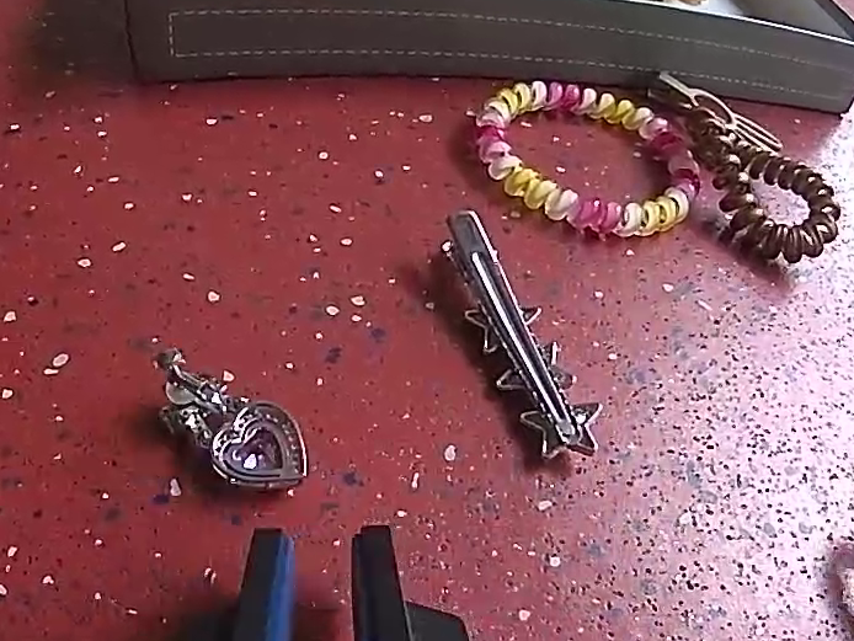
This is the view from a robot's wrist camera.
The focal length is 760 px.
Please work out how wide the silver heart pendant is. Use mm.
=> 16 mm.
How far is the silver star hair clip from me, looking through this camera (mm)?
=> 162 mm.
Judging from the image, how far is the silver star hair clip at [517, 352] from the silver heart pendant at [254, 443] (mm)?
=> 61 mm.
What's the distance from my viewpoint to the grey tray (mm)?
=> 221 mm.
